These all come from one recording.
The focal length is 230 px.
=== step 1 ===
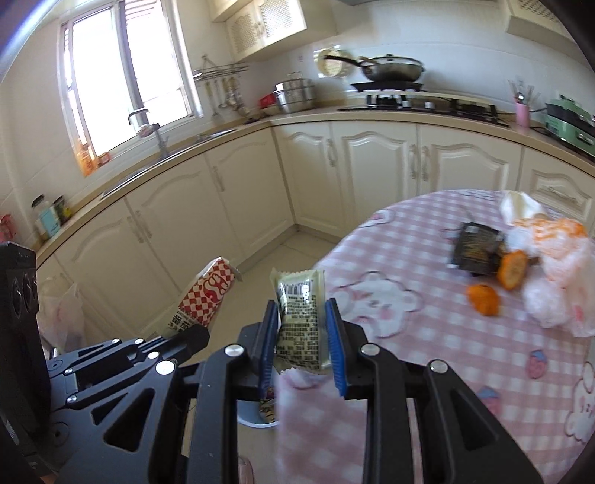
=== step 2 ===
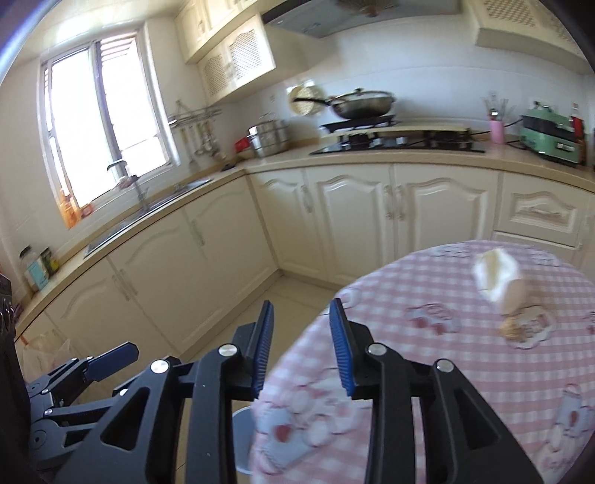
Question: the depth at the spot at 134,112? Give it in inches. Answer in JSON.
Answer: {"estimate_in": 45.0}

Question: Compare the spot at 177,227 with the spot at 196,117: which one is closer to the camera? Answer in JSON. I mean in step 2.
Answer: {"estimate": "spot at 177,227"}

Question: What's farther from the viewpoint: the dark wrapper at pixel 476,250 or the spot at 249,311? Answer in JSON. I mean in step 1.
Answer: {"estimate": "spot at 249,311"}

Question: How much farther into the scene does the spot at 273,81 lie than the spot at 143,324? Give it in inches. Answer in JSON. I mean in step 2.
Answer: {"estimate_in": 16.5}

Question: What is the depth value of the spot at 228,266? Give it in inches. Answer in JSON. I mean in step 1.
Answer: {"estimate_in": 6.8}

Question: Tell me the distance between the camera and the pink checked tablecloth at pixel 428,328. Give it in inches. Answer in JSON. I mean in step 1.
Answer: {"estimate_in": 6.4}

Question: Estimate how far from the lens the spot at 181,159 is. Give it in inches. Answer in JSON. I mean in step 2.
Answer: {"estimate_in": 56.0}

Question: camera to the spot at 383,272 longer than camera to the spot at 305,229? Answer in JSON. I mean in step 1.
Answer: {"estimate": false}

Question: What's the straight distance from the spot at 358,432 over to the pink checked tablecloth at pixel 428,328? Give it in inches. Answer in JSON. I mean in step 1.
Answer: {"estimate_in": 4.0}

